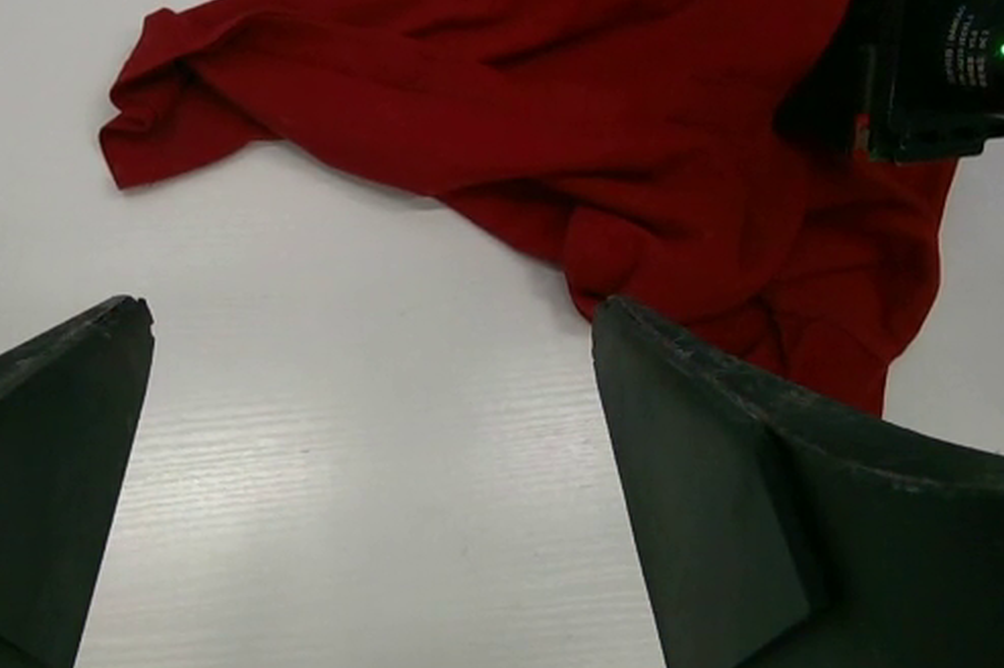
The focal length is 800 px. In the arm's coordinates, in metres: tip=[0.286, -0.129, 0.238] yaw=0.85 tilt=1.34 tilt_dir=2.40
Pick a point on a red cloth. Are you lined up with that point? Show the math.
Red cloth: at (576, 84)
Spot straight below the gripper: (340, 479)
Error right in the image ≈ 0.121 m
Error up in the image ≈ 0.205 m
Image right, in the arm's axes = (cos(yaw), sin(yaw)) = (cos(0.85), sin(0.85)) = (0.660, 0.751)
Image up, in the arm's axes = (-sin(yaw), cos(yaw)) = (-0.751, 0.660)
Move = error right * image right + error up * image up = 0.121 * (0.660, 0.751) + 0.205 * (-0.751, 0.660) = (-0.074, 0.226) m
New position = tip + move = (0.286, -0.129) + (-0.074, 0.226) = (0.212, 0.097) m
Length of the move = sqrt((-0.074)^2 + 0.226^2) = 0.238 m
Lined up (within 0.02 m)? 0.238 >= 0.02, so no
